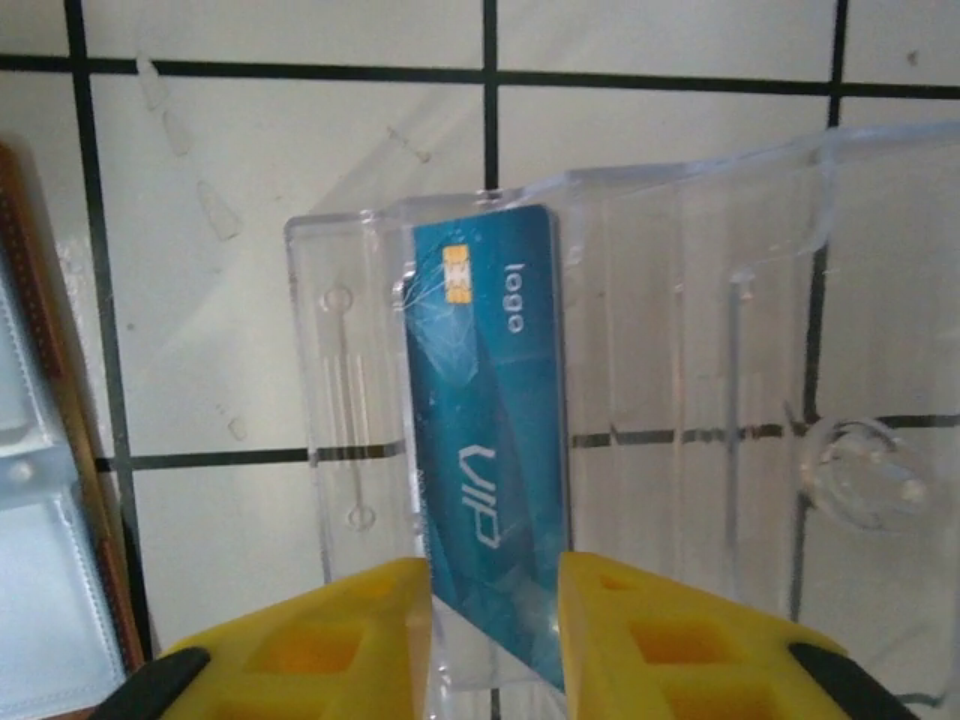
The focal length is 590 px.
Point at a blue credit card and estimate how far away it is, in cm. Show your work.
Location: (482, 306)
Edge pixels: (479, 216), (493, 639)
Apparent span = sqrt((493 - 479)^2 + (639 - 216)^2) = 423 px
True span: about 8.3 cm
Depth = focal length * true span / apparent span = 590 * 8.3 / 423 = 11.6 cm
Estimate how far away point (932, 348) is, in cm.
18.4
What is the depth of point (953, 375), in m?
0.187
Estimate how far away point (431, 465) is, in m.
0.129
